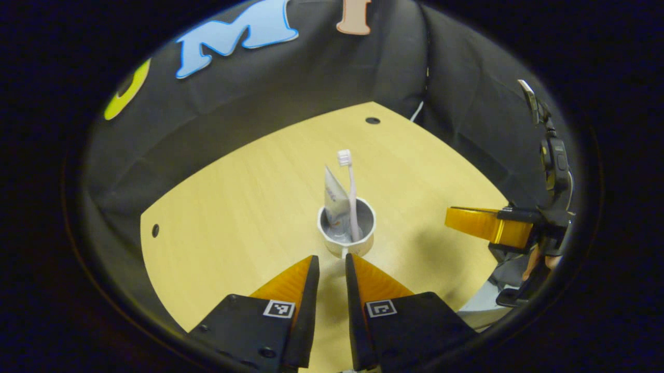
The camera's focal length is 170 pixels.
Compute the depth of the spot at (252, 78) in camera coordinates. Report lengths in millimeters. 368 millimeters.
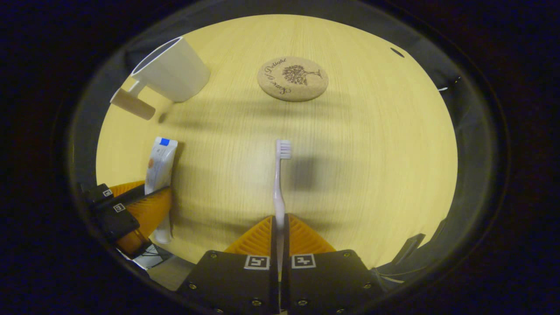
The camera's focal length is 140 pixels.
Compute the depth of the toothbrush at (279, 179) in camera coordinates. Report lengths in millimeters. 157 millimeters.
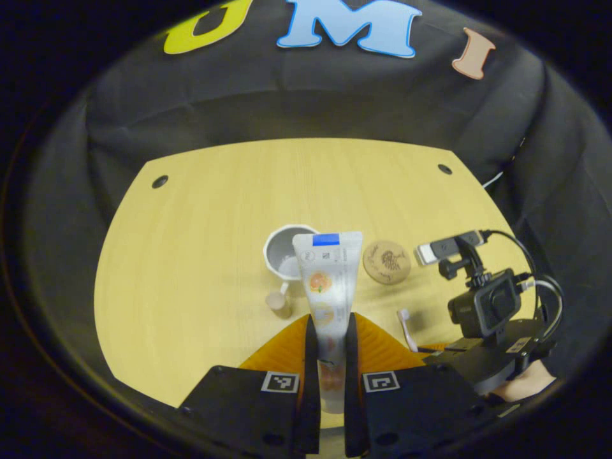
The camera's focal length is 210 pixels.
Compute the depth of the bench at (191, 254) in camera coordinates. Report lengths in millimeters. 369 millimeters.
